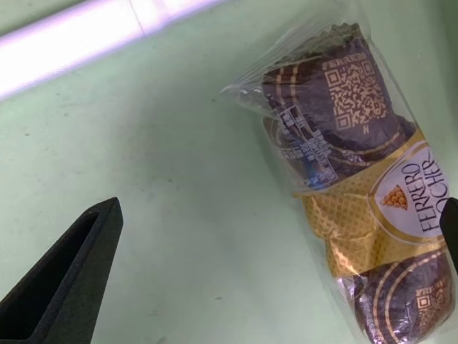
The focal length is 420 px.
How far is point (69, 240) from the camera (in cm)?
9.7
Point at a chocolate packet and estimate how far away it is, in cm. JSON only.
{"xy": [362, 191], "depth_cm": 13.0}
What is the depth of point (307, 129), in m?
0.12
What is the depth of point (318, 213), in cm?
13.4
